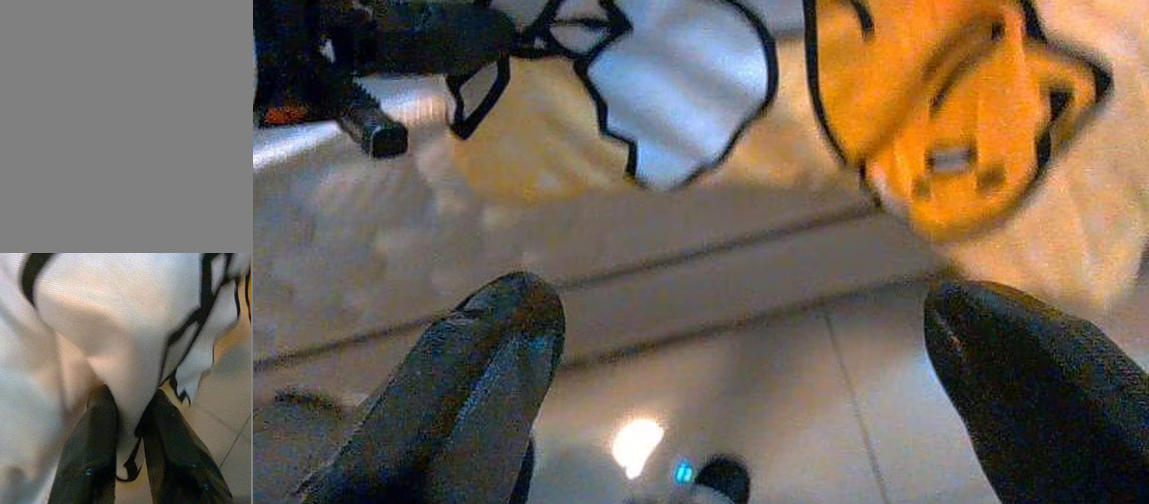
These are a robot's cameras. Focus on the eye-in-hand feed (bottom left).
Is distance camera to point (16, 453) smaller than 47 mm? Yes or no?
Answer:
no
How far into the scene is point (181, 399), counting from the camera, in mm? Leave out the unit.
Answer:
140
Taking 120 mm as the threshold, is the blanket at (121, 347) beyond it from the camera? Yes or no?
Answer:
no
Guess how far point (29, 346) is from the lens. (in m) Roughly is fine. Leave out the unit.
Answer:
0.07
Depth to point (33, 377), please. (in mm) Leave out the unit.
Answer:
78
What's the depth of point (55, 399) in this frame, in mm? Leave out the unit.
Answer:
82
